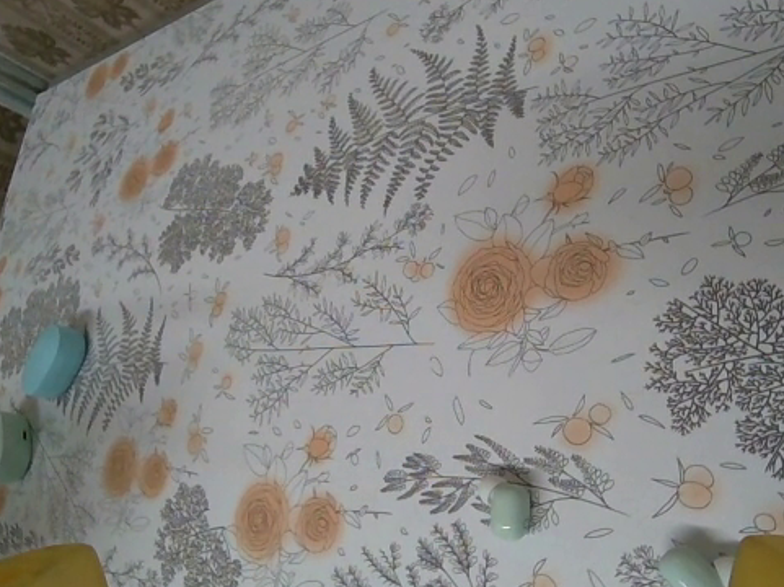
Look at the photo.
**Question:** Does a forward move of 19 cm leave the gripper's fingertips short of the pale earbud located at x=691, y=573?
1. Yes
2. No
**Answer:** 2

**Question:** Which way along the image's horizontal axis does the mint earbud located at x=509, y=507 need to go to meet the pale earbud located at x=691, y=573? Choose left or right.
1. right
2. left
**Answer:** 1

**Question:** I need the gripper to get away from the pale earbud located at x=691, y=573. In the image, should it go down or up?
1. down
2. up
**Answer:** 2

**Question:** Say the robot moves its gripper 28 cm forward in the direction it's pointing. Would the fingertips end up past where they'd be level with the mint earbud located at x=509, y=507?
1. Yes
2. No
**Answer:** 1

